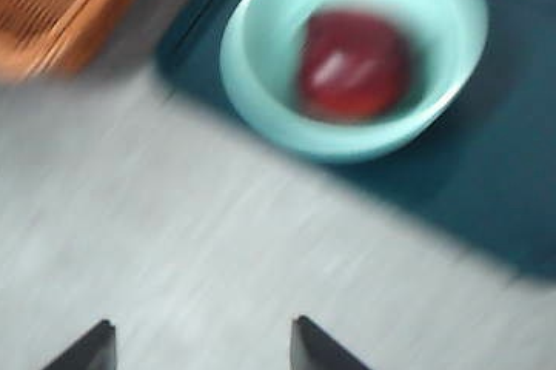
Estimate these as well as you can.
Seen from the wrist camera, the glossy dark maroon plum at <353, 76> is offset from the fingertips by 75 mm right.
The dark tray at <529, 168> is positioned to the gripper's right.
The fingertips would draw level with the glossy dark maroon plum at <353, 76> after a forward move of 234 mm.
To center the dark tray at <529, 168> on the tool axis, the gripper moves 165 mm right and 52 mm down.
